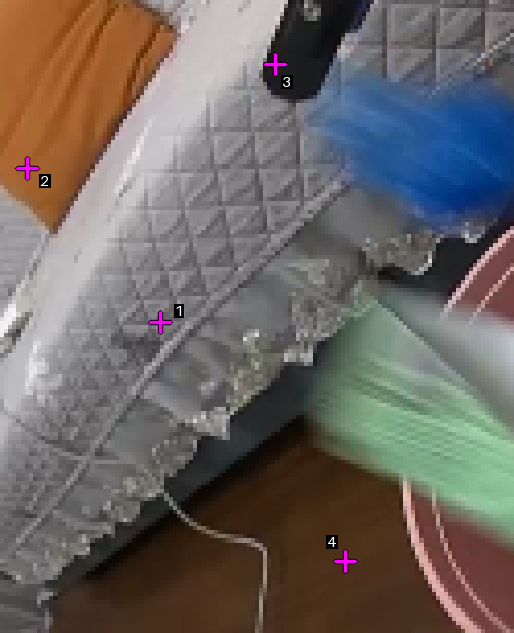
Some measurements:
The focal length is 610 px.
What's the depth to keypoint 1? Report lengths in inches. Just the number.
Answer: 26.5
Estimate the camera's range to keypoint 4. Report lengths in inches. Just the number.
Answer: 27.7
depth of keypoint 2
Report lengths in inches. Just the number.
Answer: 45.8
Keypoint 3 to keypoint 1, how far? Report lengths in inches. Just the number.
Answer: 20.4
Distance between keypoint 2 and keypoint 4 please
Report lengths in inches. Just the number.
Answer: 38.0
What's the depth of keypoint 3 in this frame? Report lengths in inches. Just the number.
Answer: 6.7
